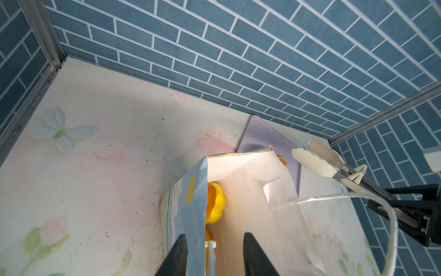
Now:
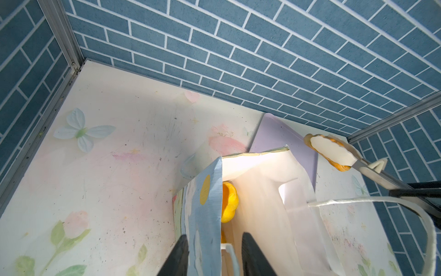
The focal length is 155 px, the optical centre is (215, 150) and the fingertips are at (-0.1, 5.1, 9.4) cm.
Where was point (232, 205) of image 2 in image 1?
[219, 206]
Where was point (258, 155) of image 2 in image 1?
[243, 155]
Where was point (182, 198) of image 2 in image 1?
[168, 199]
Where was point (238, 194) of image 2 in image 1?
[225, 194]
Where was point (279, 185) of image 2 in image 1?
[264, 184]
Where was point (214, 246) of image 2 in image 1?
[198, 244]
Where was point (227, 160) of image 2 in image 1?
[212, 160]
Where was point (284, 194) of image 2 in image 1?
[269, 193]
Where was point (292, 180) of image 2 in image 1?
[276, 179]
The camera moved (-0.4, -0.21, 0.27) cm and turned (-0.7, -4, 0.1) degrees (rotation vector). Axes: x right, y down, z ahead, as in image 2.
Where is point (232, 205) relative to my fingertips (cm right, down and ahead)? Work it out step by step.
Match in image 1: (219, 206)
Lens distortion: small
Without the rotation = (219, 206) rotated by (0.7, 4, -0.1) degrees = (230, 204)
Disparity in x = 230 - 232 = -2 px, too small to triangulate
Estimated depth: about 27.8 cm
Right of the camera: about 3.2 cm
Down from the camera: about 9.3 cm
From the fingertips = (right, down, depth) - fingertips = (3.2, 9.3, 27.8) - (-0.1, 5.1, 9.4) = (3.3, 4.2, 18.4) cm
Between the fingers? no
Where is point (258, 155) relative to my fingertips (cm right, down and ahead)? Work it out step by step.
Match in image 1: (243, 155)
Lens distortion: small
Without the rotation = (243, 155) rotated by (0.7, 4, -0.1) degrees = (254, 153)
Disparity in x = 254 - 258 = -4 px, too small to triangulate
Estimated depth: about 20.8 cm
Right of the camera = (x - centre x) * depth / focal length = (258 - 215) * 20.8 / 155 = 5.8 cm
Down from the camera = (y - centre y) * depth / focal length = (155 - 150) * 20.8 / 155 = 0.7 cm
From the fingertips = (right, down, depth) - fingertips = (5.8, 0.7, 20.8) - (-0.1, 5.1, 9.4) = (5.9, -4.4, 11.4) cm
Between the fingers? no
